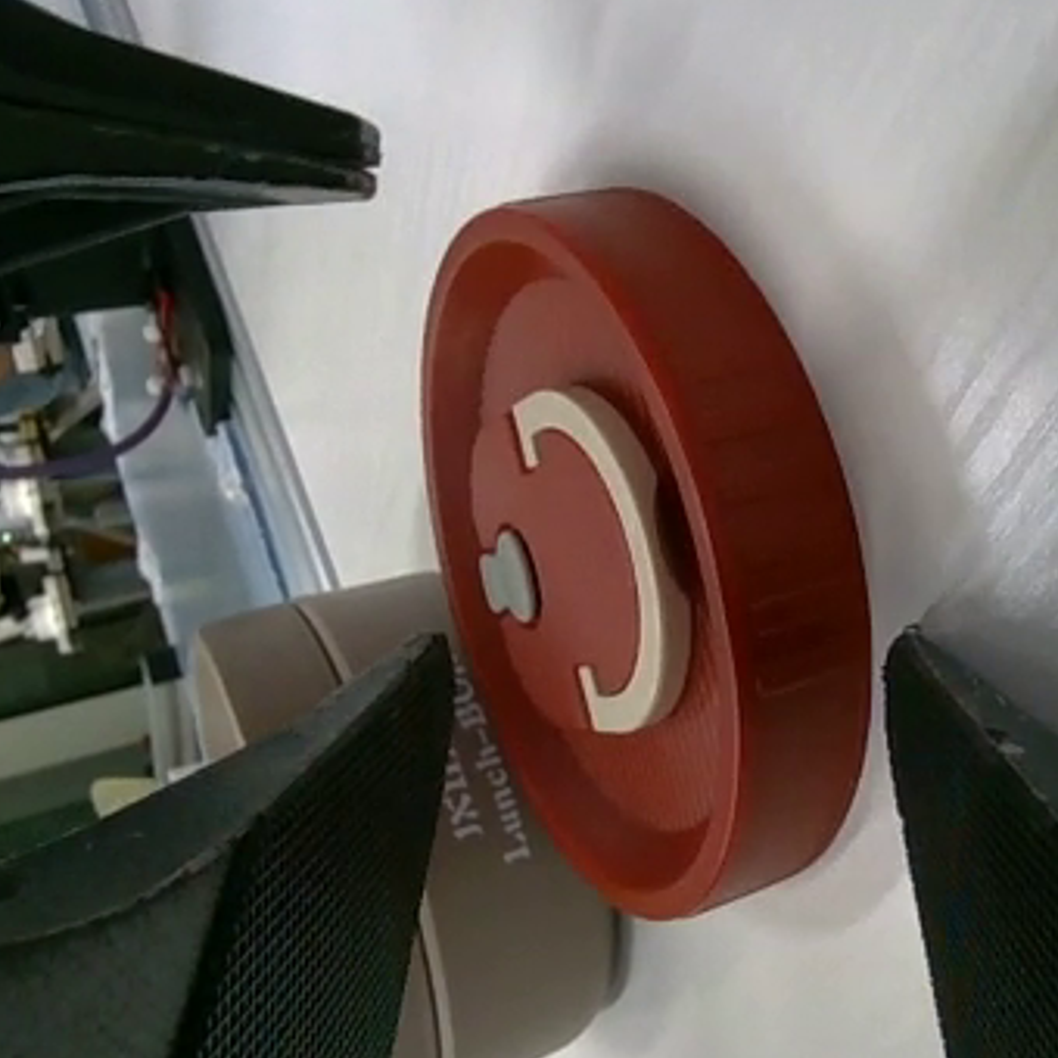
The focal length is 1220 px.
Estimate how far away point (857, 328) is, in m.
0.14
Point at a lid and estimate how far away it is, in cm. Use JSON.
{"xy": [729, 483], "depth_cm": 14.6}
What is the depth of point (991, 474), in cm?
12.9
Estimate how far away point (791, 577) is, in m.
0.15
